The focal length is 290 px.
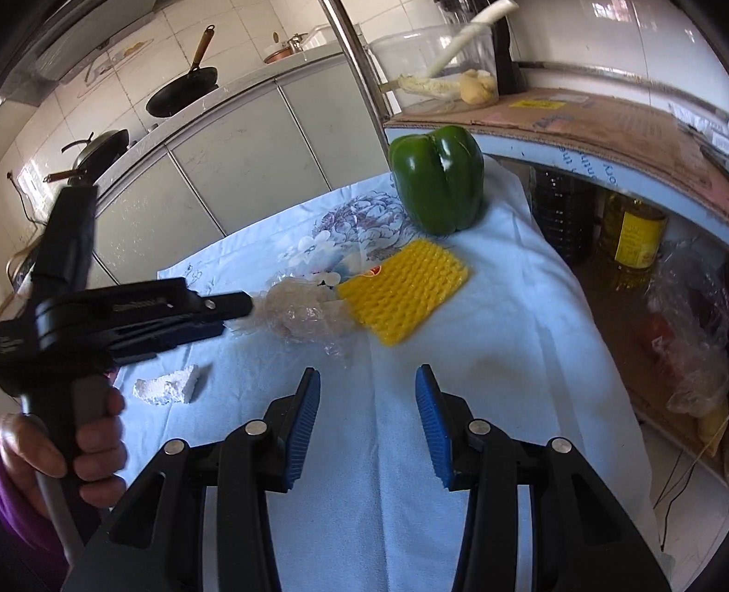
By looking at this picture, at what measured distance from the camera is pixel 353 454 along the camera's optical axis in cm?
13.4

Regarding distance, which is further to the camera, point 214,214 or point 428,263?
point 214,214

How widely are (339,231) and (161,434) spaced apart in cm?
27.1

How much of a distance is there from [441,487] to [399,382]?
0.213 feet

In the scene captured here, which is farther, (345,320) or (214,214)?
(214,214)

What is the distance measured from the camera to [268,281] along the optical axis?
0.924ft

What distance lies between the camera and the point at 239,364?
215 mm

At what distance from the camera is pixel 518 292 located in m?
0.162

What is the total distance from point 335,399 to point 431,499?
0.083 metres

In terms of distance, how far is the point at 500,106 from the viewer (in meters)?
0.348

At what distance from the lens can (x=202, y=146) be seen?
2.186ft

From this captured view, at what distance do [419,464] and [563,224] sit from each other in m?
0.620

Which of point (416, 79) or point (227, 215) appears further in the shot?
point (227, 215)

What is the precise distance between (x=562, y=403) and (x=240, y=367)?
22.3cm

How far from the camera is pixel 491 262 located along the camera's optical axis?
189 mm

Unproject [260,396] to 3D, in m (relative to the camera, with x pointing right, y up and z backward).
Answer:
(-0.074, -0.071, -0.184)

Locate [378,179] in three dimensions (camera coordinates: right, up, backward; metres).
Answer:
(0.017, 0.138, -0.319)

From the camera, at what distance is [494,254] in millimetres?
190

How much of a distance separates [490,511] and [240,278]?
1.051ft

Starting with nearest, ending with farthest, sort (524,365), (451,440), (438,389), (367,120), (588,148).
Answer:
(451,440)
(438,389)
(524,365)
(588,148)
(367,120)

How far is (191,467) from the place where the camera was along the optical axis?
6.1cm

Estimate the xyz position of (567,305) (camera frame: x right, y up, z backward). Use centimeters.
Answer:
(11.7, -0.5, -13.5)

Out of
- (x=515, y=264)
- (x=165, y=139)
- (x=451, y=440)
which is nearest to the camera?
(x=451, y=440)
